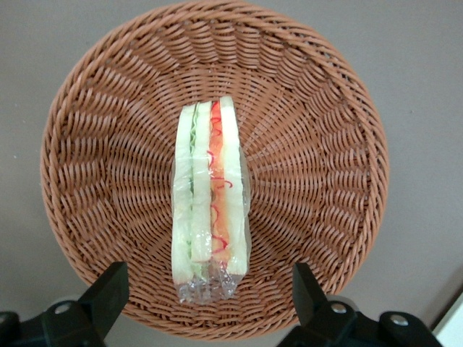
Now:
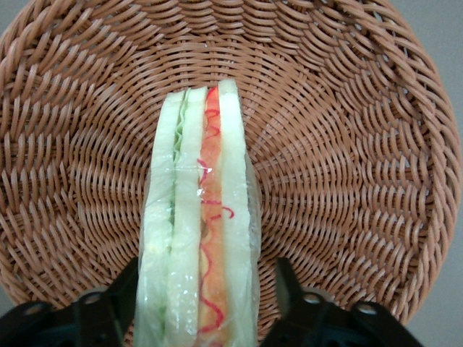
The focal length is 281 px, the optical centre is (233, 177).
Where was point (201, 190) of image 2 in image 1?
[210, 170]
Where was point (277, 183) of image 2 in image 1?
[263, 170]
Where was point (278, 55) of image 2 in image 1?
[262, 77]
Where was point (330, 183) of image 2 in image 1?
[303, 171]
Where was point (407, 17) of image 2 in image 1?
[355, 49]
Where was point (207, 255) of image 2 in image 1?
[215, 209]
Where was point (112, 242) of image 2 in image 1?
[138, 219]
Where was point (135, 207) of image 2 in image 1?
[157, 191]
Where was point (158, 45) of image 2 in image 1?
[175, 71]
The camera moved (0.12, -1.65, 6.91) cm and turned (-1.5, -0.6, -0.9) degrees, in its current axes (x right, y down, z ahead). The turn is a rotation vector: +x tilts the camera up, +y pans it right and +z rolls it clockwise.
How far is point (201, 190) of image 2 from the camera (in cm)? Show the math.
In image 1: (210, 170)
Lens distortion: small
With the camera's turn undone = (210, 170) rotated by (1.5, 0.6, 0.9) degrees = (213, 162)
Disparity in y = 162 - 190 = -28 px
Pixels from centre = 162 - 177 = -15 px
Depth = (focal length * move down - pixels from centre * move ahead) / disparity = (281 * (-1.65) - (-15) * 6.91) / (-28) = (-463.65 - (-103.65)) / (-28) = -360 / (-28) = 12.9 cm
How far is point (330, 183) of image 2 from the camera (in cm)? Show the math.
In image 1: (303, 171)
Lens distortion: small
With the camera's turn undone = (303, 171) rotated by (1.5, 0.6, 0.9) degrees = (306, 165)
Disparity in x = 306 - 330 = -24 px
Pixels from centre = 306 - 233 = 73 px
Depth = (focal length * move right - pixels from centre * move ahead) / disparity = (281 * 0.12 - 73 * 6.91) / (-24) = (33.72 - 504.43) / (-24) = -470.71 / (-24) = 19.6 cm
